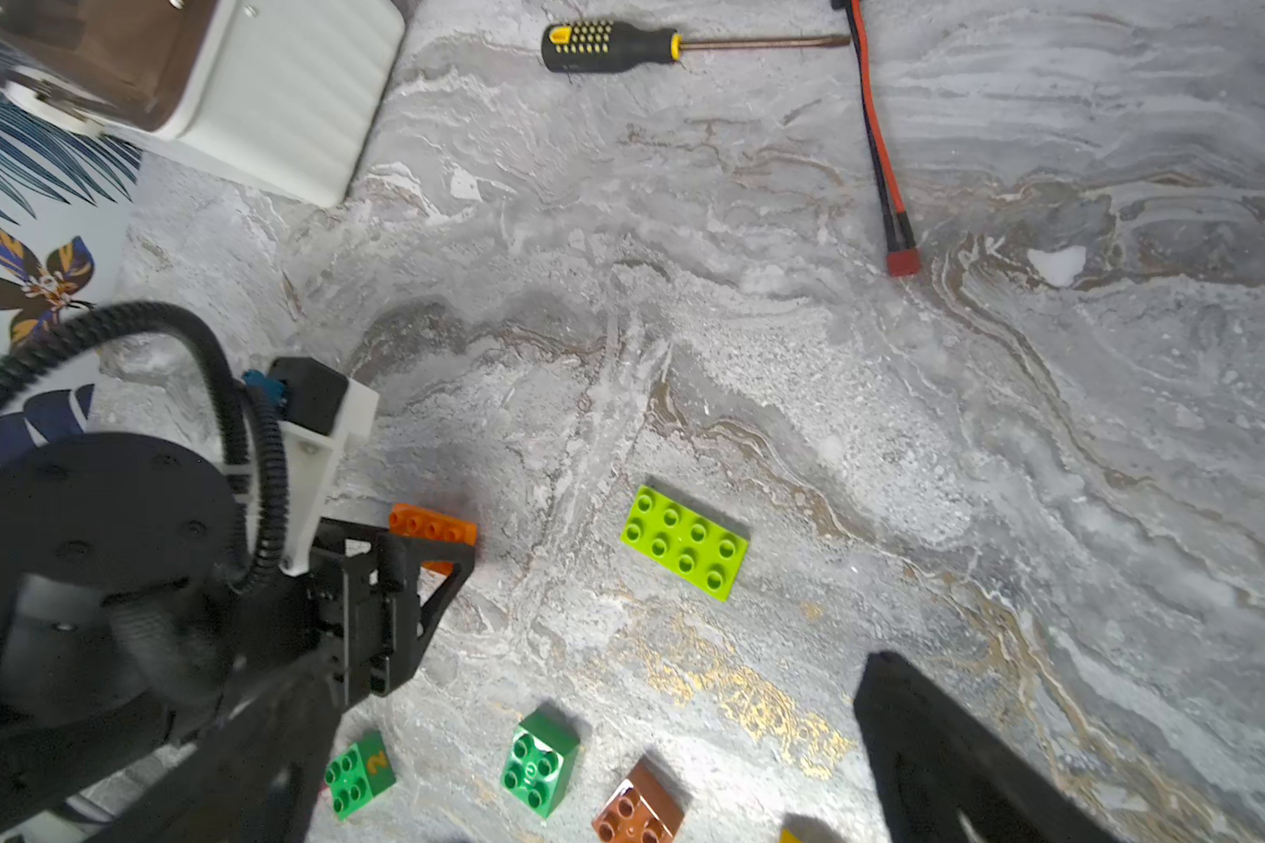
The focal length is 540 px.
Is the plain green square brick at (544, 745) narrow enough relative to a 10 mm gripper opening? no
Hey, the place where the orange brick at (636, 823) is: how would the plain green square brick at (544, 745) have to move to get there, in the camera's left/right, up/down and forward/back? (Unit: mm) right 48 mm / down 21 mm / back 23 mm
